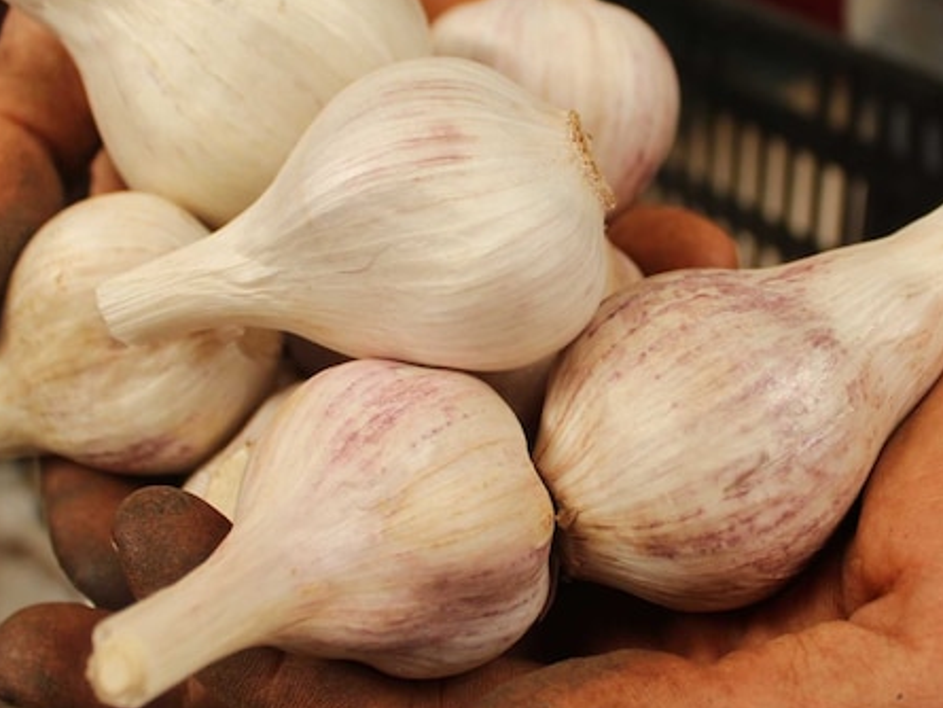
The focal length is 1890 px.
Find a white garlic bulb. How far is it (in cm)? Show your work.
Position in the image: (401, 232)
Endpoints: (100, 299), (605, 185)
Size in pixels = sqrt((605 - 100)**2 + (299 - 185)**2) = 518 px
True size ~ 9.2 cm
Distance from the camera = focal length * true size / size in pixels = 1890 * 9.2 / 518 = 33.6 cm
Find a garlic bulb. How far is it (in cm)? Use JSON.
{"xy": [766, 397], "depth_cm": 33.3}
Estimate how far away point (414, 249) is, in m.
0.331
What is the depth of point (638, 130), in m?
0.416
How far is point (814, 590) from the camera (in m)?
0.357
